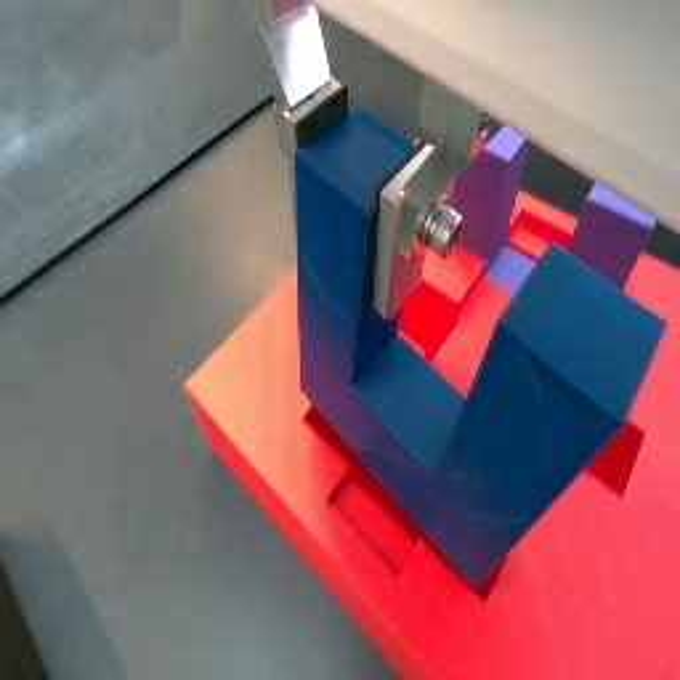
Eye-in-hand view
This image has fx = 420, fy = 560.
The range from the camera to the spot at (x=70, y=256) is 370 mm.
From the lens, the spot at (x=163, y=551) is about 239 mm away.
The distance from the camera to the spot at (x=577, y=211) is 334 mm.
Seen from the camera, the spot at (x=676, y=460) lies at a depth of 190 mm.
